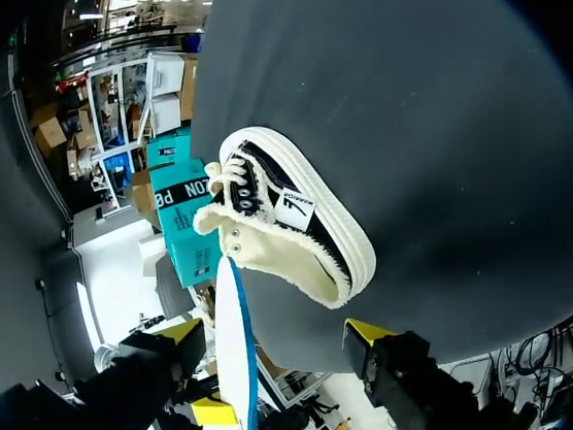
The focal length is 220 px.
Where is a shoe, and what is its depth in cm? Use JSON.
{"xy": [282, 224], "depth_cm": 19.2}
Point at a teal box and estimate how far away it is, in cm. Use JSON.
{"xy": [179, 185], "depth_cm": 47.8}
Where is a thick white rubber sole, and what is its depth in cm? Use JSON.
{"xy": [356, 249], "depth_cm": 18.3}
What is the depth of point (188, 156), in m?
1.632
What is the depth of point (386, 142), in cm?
14.4
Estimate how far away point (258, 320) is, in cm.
58.0
